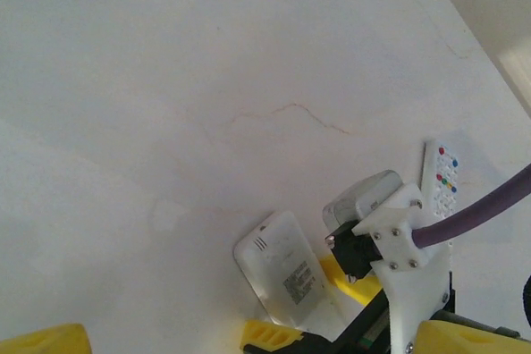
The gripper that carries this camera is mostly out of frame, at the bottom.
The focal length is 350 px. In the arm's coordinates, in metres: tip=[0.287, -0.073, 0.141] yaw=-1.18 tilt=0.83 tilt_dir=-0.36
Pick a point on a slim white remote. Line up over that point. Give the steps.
Slim white remote: pixel (440, 160)
Going straight down, the gripper lands at: (117, 295)
Gap right in the image: about 0.325 m
Gap up in the image: about 0.117 m
Image right, in the arm's axes = (cos(yaw), sin(yaw)) = (cos(-1.18), sin(-1.18)) = (0.381, -0.925)
Image up, in the arm's axes = (-sin(yaw), cos(yaw)) = (0.925, 0.381)
Move = gap right * image right + gap up * image up = 0.325 * (0.381, -0.925) + 0.117 * (0.925, 0.381) = (0.232, -0.256) m
Target = tip + move = (0.287, -0.073) + (0.232, -0.256) = (0.519, -0.329) m
Length of the move = sqrt(0.232^2 + (-0.256)^2) = 0.345 m
Lined up before the move (within 0.02 m)? 0.345 >= 0.02, so no
